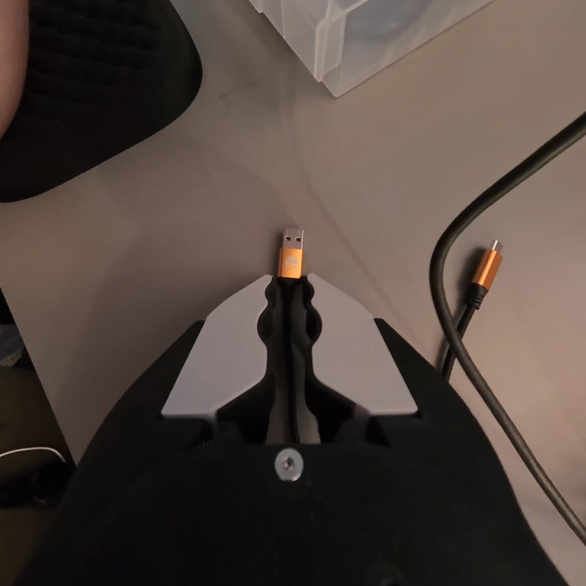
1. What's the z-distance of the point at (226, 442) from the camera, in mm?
57 millimeters
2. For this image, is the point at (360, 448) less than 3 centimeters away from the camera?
no
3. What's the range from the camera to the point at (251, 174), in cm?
16.0 centimeters
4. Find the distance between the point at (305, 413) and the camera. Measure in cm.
13.7 centimeters
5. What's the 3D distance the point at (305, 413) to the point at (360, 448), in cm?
9.1 centimeters
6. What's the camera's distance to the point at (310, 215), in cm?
15.4 centimeters
